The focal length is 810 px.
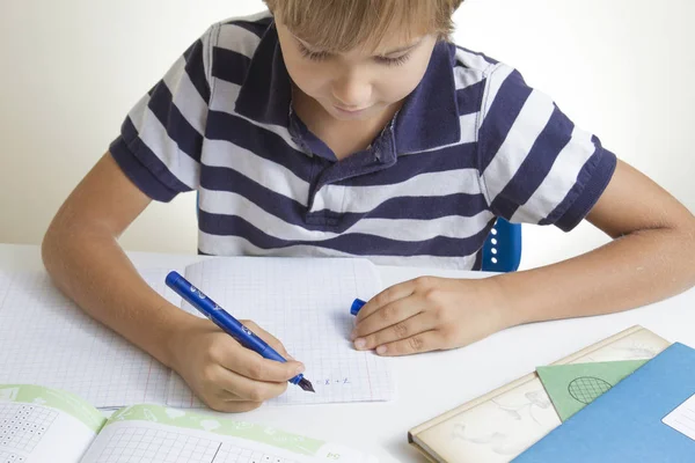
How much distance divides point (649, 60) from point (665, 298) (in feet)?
4.35

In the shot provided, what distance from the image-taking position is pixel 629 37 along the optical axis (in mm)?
1999

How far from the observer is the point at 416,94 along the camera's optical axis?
830mm

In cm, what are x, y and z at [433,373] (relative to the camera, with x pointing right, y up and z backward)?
(7, -12, -69)

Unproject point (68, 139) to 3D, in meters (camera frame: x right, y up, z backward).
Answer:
(-0.66, 0.22, -1.92)

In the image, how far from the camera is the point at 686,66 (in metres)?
1.96

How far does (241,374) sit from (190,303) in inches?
3.6

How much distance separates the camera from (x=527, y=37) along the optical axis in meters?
2.00

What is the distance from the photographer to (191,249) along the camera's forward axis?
5.83 feet

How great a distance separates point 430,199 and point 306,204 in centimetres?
14

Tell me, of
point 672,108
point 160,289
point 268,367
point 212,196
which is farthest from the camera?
point 672,108

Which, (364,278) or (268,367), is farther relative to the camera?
(364,278)

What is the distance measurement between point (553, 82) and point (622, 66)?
0.18m

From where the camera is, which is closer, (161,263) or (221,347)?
(221,347)

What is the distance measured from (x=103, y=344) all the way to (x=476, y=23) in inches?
60.5

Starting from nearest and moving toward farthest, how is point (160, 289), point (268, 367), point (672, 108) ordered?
1. point (268, 367)
2. point (160, 289)
3. point (672, 108)

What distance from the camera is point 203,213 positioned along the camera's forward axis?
0.94 metres

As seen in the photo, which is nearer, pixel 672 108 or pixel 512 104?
pixel 512 104

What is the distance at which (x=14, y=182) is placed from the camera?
188 centimetres

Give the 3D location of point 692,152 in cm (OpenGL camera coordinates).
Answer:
(81, 19, -191)

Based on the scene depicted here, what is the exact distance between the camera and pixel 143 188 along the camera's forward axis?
0.89 metres

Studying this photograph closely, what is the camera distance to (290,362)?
2.06 ft
